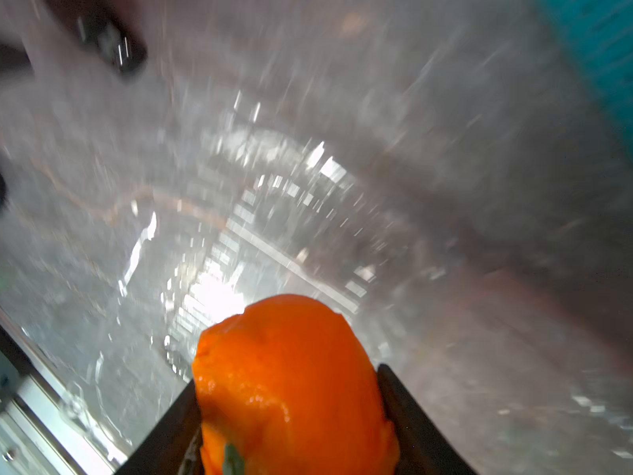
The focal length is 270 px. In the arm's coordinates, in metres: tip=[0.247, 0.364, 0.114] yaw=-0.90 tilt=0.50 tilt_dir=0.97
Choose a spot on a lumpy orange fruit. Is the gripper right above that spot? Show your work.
Lumpy orange fruit: pixel (290, 394)
Where the gripper would land: (290, 385)
Offset right in the picture ≈ 0.005 m
Offset up in the picture ≈ 0.014 m, ignoring height (the point only appears below the landing spot because of the viewpoint)
Picture right, in the arm's axes = (cos(yaw), sin(yaw)) = (cos(-0.90), sin(-0.90)) = (0.622, -0.783)
Picture up, in the arm's axes = (-sin(yaw), cos(yaw)) = (0.783, 0.622)
Move = offset right · picture right + offset up · picture up = 0.005 · (0.622, -0.783) + 0.014 · (0.783, 0.622) = (0.014, 0.005) m
New position = tip + move = (0.247, 0.364) + (0.014, 0.005) = (0.261, 0.369) m
Distance to move = √(0.014² + 0.005²) = 0.015 m
Lined up (within 0.02 m)? 0.015 < 0.02, so yes
